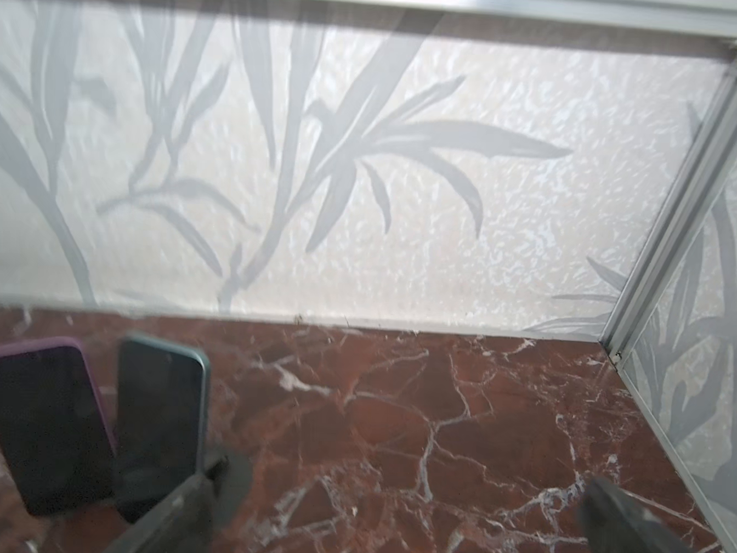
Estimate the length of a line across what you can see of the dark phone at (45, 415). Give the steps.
Real size ≈ 14.6 cm
Opposite edges: (18, 342), (79, 507)
Size in pixels = sqrt((79 - 18)^2 + (507 - 342)^2) = 176 px
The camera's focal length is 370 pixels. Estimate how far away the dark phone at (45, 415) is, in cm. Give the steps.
Depth = focal length * real size / size in pixels = 370 * 14.6 / 176 = 30.7 cm
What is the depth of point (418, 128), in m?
0.439
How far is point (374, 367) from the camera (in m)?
0.483
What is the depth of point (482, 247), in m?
0.521
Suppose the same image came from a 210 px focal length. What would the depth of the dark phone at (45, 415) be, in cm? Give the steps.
Depth = focal length * real size / size in pixels = 210 * 14.6 / 176 = 17.4 cm
